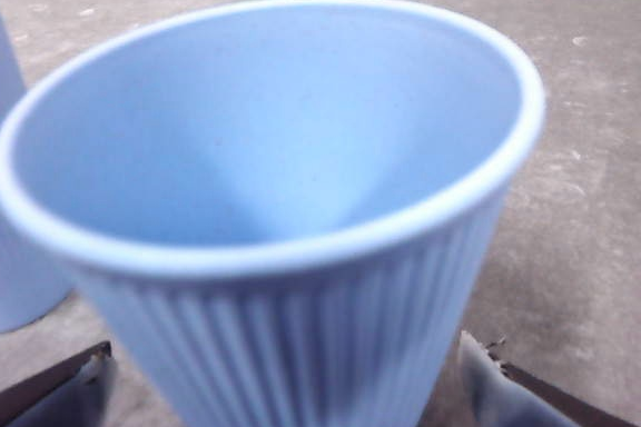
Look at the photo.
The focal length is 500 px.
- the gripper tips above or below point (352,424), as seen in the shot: Above.
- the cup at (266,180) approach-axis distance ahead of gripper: 16 millimetres.
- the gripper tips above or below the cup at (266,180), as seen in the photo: Below.
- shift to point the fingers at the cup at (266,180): Left by 7 millimetres and up by 44 millimetres.
